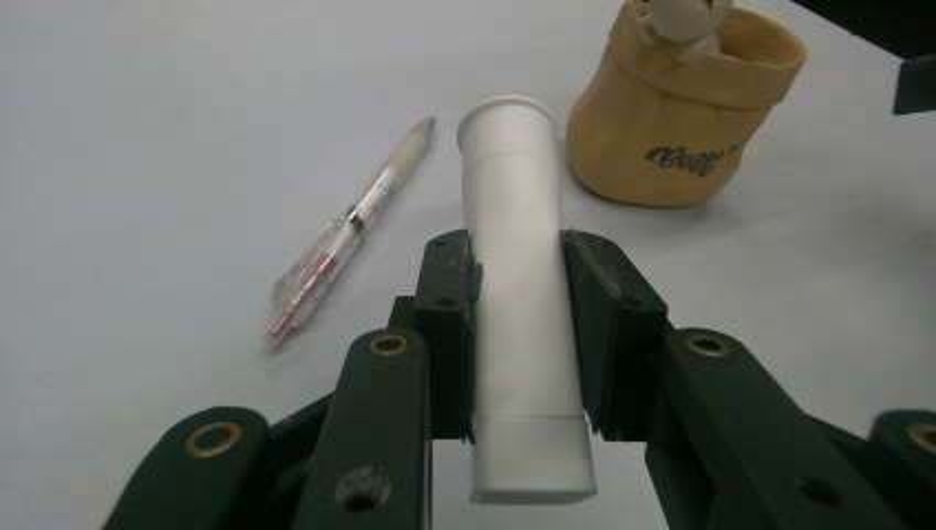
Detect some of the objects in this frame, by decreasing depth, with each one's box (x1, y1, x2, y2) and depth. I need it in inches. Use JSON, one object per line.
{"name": "tan pot", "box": [567, 2, 806, 208], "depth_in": 8.0}
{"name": "clear pen", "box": [265, 117, 435, 347], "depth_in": 6.5}

